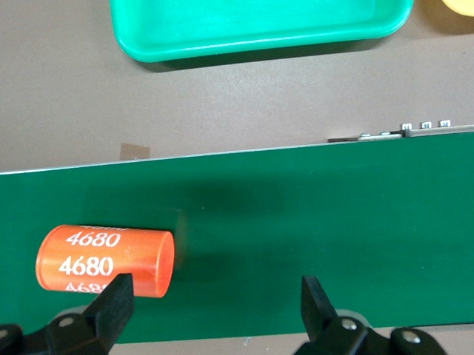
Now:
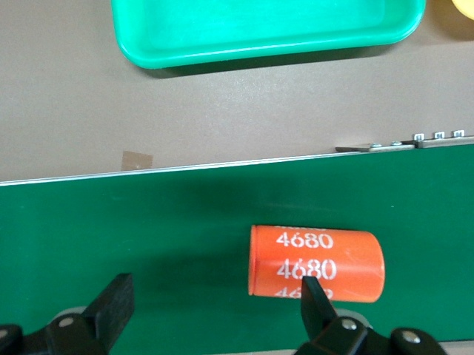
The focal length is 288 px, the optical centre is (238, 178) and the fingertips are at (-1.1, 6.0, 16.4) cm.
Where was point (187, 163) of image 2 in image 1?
[183, 154]
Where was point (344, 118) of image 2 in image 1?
[336, 111]
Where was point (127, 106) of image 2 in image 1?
[125, 99]
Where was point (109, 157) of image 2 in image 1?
[107, 149]
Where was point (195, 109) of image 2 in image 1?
[191, 102]
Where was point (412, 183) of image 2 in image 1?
[400, 171]
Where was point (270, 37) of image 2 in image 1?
[264, 31]
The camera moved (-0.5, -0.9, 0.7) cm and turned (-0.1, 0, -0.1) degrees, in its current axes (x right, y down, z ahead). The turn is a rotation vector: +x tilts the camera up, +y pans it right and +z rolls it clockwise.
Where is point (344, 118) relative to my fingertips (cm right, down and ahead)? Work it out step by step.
In image 1: (336, 111)
Lens distortion: small
Corrected for the turn = (336, 111) rotated by (0.1, 0, 0.1) degrees = (336, 111)
Parallax in x = 336 - 344 = -8 px, too small to triangulate
Depth by eye ≈ 26.4 cm
Right of the camera = (x - centre x) × depth / focal length = (344 - 238) × 26.4 / 288 = 9.7 cm
Down from the camera = (y - centre y) × depth / focal length = (118 - 178) × 26.4 / 288 = -5.5 cm
From the fingertips = (right, down, depth) - fingertips = (9.7, -5.5, 26.4) - (-1.1, 6.0, 16.4) = (10.8, -11.5, 10.0) cm
Between the fingers? no
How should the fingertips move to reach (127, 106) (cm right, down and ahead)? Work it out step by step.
In image 1: (125, 99)
Lens distortion: small
Corrected for the turn = (125, 99) rotated by (0.1, 0, 0.1) degrees = (125, 98)
Parallax in y = 98 - 106 = -8 px, too small to triangulate
Depth by eye ≈ 26.8 cm
Right of the camera = (x - centre x) × depth / focal length = (127 - 238) × 26.8 / 288 = -10.3 cm
Down from the camera = (y - centre y) × depth / focal length = (106 - 178) × 26.8 / 288 = -6.7 cm
From the fingertips = (right, down, depth) - fingertips = (-10.3, -6.7, 26.8) - (-1.1, 6.0, 16.4) = (-9.2, -12.7, 10.4) cm
Between the fingers? no
